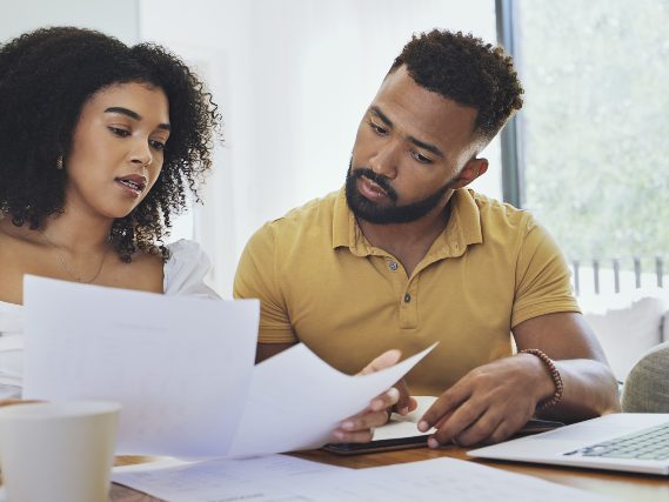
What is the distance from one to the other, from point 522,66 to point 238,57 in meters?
1.41

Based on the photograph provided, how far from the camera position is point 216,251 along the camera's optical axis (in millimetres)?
4412

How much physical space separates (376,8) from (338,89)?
1.50 ft

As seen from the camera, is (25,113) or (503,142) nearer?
(25,113)

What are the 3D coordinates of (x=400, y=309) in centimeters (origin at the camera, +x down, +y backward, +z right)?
(10, -155, 11)

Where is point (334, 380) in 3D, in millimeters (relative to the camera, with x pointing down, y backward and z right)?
(121, -825, 0)

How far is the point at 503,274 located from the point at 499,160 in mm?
2891

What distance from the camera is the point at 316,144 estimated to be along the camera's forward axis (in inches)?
181

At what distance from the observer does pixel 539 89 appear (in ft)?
13.8

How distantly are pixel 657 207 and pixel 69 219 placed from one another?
3.03 m

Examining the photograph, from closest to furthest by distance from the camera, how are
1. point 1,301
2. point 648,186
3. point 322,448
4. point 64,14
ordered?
point 322,448, point 1,301, point 64,14, point 648,186

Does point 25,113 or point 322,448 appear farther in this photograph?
point 25,113

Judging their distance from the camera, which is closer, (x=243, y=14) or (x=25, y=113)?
(x=25, y=113)

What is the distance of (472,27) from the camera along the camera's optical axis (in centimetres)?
426

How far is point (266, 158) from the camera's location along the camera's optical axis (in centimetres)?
452

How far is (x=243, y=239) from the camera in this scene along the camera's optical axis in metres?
4.48

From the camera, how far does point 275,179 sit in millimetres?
4522

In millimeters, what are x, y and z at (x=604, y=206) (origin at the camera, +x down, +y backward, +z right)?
(-200, -4007, 1208)

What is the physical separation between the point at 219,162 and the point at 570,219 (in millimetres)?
1695

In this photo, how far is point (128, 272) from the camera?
1.49 m

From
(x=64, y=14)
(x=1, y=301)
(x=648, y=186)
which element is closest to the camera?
(x=1, y=301)

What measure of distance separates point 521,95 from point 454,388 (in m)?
0.95

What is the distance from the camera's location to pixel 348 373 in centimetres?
157
